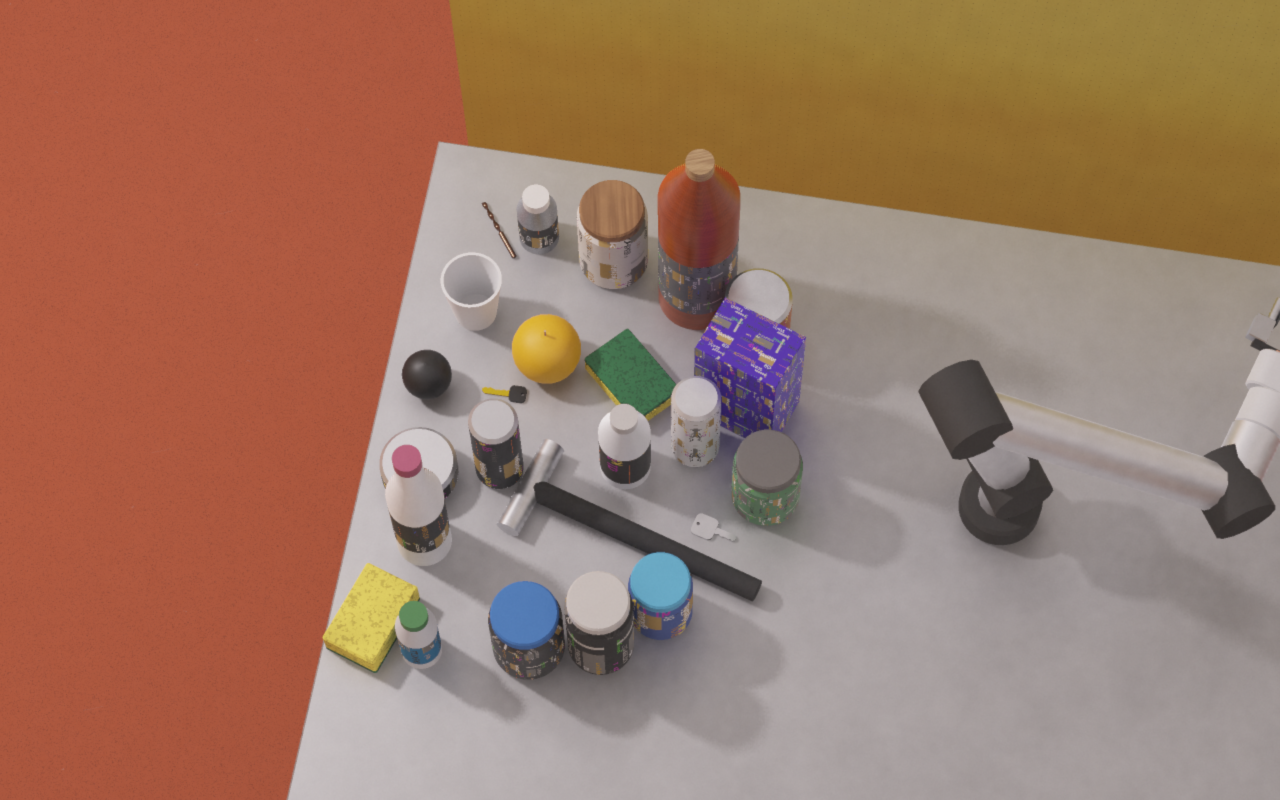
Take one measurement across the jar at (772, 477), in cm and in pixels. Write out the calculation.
Actual size ≈ 7.3 cm
Edges: (732, 475), (801, 479)
Size in the image = √((801 - 732)² + (479 - 475)²) = 69 px
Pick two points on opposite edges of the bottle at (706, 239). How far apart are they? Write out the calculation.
Actual size ≈ 8.5 cm
Edges: (658, 239), (738, 239)
Size in the image = 738 - 658 = 80 px
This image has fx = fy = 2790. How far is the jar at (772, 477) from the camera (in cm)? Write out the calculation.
Distance from the camera = focal length × actual size / size in the image = 2790 × 7.3 / 69 = 295.2 cm
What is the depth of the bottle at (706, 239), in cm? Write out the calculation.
Distance from the camera = focal length × actual size / size in the image = 2790 × 8.5 / 80 = 296.4 cm
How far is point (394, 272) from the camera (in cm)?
394.6
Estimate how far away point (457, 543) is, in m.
3.039
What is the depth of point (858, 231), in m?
3.191
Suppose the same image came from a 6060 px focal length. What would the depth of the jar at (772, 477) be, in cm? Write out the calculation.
Distance from the camera = focal length × actual size / size in the image = 6060 × 7.3 / 69 = 641.1 cm
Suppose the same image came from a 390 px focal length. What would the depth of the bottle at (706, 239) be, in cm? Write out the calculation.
Distance from the camera = focal length × actual size / size in the image = 390 × 8.5 / 80 = 41.4 cm
